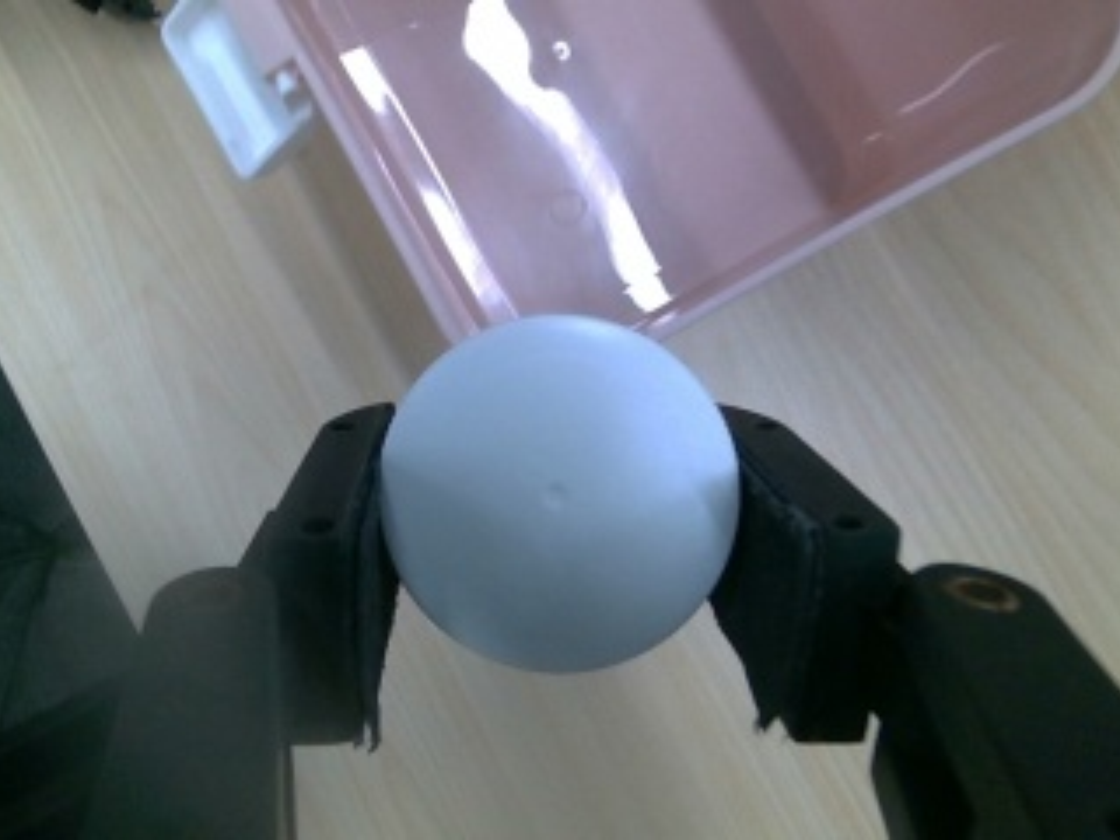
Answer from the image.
The pale blue ball: how wide?
Answer:
About 1.6in
From this vantage point, how far off is the pale blue ball?
Answer:
About 3.2in
